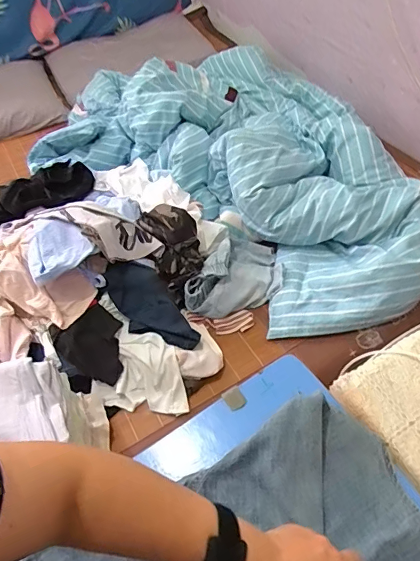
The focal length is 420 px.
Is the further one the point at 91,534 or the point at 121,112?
the point at 121,112

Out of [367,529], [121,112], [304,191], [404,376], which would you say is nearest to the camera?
[367,529]

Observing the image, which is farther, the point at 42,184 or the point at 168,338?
the point at 42,184

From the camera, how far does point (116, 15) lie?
1.947m

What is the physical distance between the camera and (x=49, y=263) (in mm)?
958

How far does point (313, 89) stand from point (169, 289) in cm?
87.4

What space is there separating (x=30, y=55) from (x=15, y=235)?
1182mm

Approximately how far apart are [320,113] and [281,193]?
0.467m

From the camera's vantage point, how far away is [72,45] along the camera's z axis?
77.97 inches

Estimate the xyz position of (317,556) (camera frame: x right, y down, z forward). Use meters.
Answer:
(0.099, 0.253, 0.382)

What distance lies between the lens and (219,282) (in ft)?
3.486

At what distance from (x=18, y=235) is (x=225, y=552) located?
91.3 cm

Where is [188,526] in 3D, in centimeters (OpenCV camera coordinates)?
(-1.7, 20.0, 34.6)

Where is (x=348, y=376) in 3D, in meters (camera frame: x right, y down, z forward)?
(0.202, 0.139, 0.605)

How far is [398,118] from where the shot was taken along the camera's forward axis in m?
1.355

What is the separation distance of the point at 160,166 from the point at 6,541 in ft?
3.923

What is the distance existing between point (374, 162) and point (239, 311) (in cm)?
55.7

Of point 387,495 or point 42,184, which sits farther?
point 42,184

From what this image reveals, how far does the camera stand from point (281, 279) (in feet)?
3.542

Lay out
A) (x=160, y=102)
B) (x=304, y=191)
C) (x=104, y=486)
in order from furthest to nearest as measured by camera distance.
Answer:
(x=160, y=102) > (x=304, y=191) > (x=104, y=486)

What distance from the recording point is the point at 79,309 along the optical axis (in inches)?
39.67

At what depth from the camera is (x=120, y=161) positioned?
57.14 inches

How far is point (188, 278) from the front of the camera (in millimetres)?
1032
